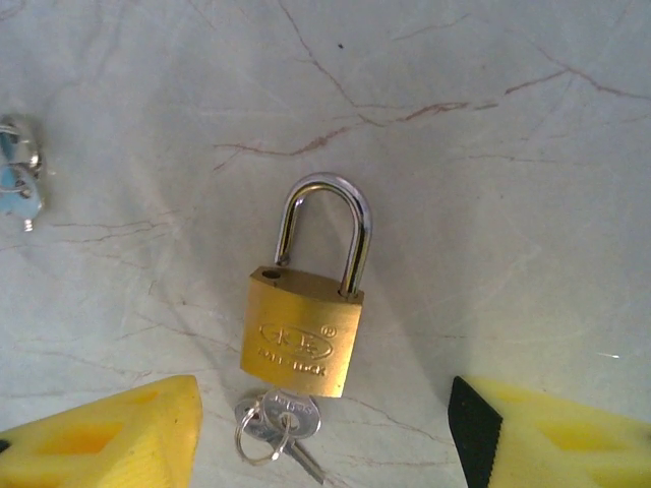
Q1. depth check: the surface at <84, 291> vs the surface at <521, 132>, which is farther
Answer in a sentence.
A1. In this photo, of the surface at <84, 291> and the surface at <521, 132>, the more distant one is the surface at <84, 291>.

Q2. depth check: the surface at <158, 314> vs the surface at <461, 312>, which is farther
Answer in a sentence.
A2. In this photo, of the surface at <158, 314> and the surface at <461, 312>, the more distant one is the surface at <158, 314>.

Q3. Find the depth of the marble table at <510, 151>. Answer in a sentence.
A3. The distance between the camera and the marble table at <510, 151> comes out to 7.4 centimetres.

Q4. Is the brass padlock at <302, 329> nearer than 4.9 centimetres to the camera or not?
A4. No.

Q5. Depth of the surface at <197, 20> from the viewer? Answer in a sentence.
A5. In camera coordinates, the surface at <197, 20> has a depth of 8.0 centimetres.

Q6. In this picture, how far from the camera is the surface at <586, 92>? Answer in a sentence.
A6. The surface at <586, 92> lies at roughly 6.8 centimetres from the camera.

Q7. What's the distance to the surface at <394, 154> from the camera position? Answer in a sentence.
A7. The z-distance from the camera to the surface at <394, 154> is 7.9 centimetres.

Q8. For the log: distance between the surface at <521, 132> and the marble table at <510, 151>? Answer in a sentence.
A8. The vector from the surface at <521, 132> to the marble table at <510, 151> has a length of 0.4 centimetres.

